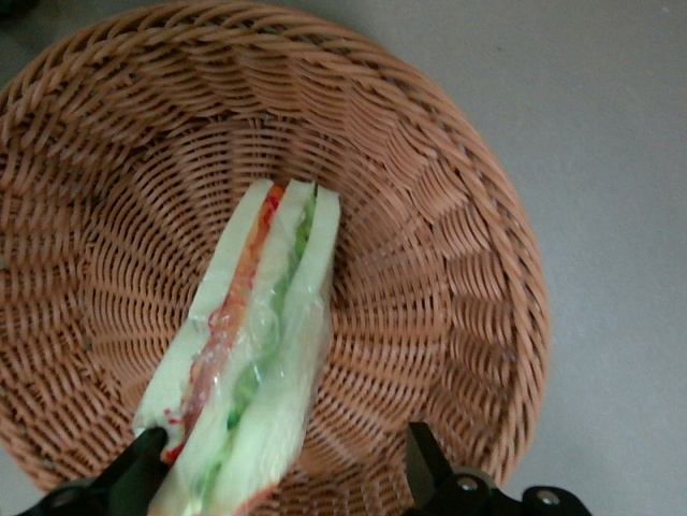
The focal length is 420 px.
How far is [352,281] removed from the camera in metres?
0.218

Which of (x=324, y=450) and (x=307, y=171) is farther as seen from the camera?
(x=324, y=450)

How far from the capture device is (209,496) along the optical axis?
13.0 cm

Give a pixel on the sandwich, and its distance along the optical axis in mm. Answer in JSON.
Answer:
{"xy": [252, 367], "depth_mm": 149}

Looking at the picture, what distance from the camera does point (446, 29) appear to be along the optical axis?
0.200 meters

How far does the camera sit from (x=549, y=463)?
24.6 centimetres

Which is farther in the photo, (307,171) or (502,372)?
(307,171)

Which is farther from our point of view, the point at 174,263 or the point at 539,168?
the point at 174,263

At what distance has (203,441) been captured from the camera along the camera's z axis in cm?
13.5

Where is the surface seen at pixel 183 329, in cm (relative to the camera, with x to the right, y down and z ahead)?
(-6.3, 2.5, 15.9)

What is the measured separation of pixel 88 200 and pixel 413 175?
0.570 feet

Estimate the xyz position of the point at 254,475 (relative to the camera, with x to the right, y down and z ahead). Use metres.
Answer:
(-0.030, 0.069, 0.135)

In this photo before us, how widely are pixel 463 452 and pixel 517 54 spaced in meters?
0.195

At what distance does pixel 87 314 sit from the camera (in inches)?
9.61

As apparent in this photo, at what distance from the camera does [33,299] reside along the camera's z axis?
22.7cm

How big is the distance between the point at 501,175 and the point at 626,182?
89 millimetres

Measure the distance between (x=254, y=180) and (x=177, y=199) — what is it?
4.6 centimetres

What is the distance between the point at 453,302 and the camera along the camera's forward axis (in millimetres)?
214
